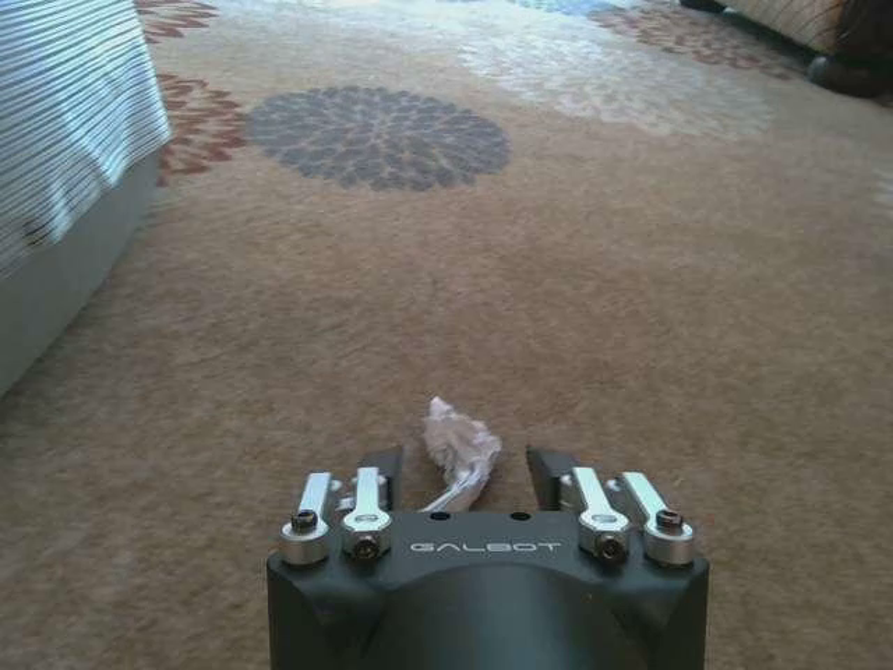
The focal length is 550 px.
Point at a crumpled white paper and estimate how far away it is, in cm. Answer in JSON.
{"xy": [459, 445], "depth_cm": 22.9}
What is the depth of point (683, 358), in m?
0.310
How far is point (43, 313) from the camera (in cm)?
23.8
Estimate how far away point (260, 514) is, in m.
0.206
